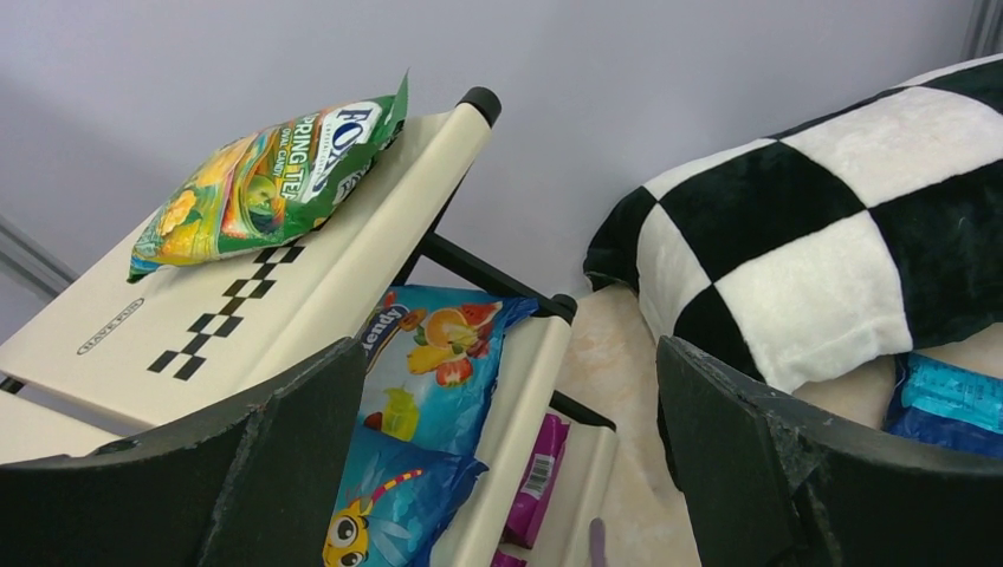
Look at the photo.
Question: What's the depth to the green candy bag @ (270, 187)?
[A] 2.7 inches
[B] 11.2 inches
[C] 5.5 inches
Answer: [B] 11.2 inches

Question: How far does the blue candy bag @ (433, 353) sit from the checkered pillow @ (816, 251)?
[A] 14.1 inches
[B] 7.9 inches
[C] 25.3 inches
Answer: [A] 14.1 inches

